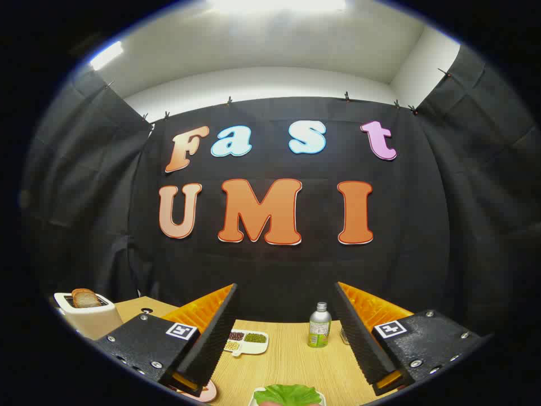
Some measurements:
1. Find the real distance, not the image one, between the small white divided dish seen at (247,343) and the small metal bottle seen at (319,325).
23.6 centimetres
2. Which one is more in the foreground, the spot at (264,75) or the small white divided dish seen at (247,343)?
The small white divided dish seen at (247,343)
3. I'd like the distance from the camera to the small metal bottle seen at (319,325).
37.7 centimetres
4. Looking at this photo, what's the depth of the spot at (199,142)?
106.7 centimetres
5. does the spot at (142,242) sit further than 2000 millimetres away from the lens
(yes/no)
No
